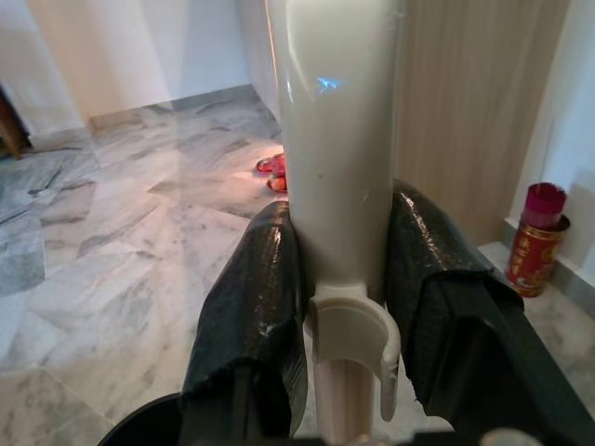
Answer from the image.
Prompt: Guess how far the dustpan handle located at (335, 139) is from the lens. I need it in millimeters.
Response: It's about 66 mm away.

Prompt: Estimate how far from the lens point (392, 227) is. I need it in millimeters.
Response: Maybe 74 mm.

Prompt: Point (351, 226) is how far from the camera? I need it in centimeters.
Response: Roughly 7.0 cm.

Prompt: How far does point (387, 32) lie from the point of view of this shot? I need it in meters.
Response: It's 0.061 m away.

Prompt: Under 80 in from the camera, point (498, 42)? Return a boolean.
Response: True

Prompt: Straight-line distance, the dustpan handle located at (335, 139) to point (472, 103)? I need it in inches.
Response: Close to 36.4 in.

